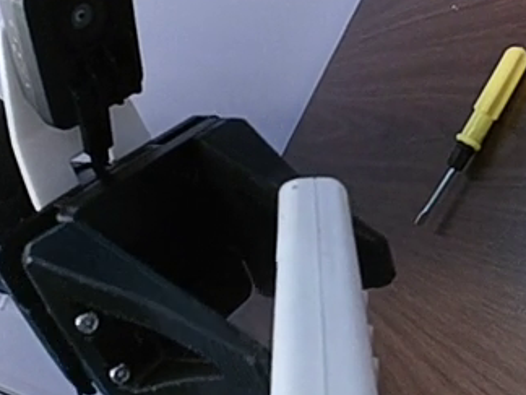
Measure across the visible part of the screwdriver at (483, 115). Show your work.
True span ≈ 14.7 cm
Edge pixels: (420, 223), (522, 49)
Span in pixels = √((522 − 420)² + (223 − 49)²) = 202 px
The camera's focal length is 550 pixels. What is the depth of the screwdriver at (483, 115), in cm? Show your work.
Distance = focal length × true span ÷ span in pixels = 550 × 14.7 ÷ 202 = 40.0 cm
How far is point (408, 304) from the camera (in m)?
0.370
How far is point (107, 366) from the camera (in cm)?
15.2
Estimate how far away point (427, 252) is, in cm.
38.1
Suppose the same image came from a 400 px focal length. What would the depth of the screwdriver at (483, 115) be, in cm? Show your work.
Distance = focal length × true span ÷ span in pixels = 400 × 14.7 ÷ 202 = 29.1 cm
